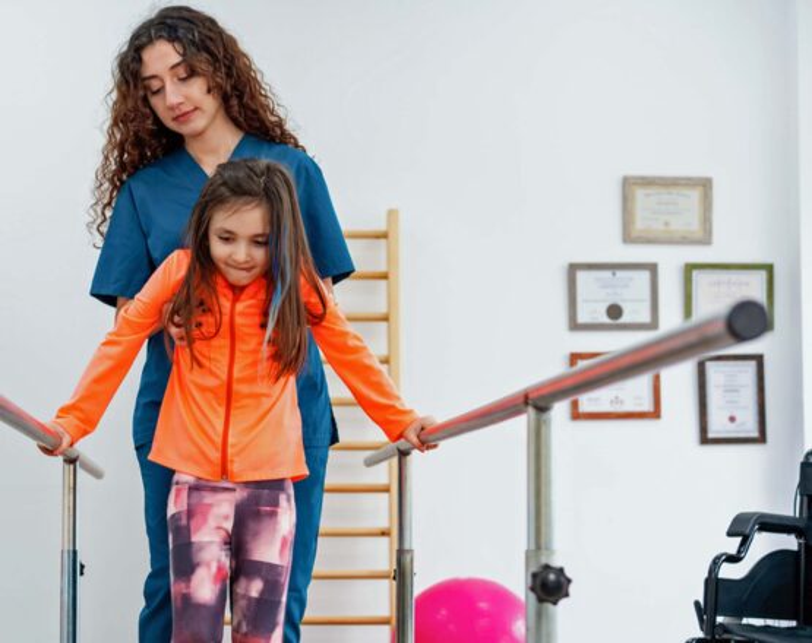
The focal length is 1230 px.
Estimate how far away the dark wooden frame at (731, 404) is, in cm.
447.7
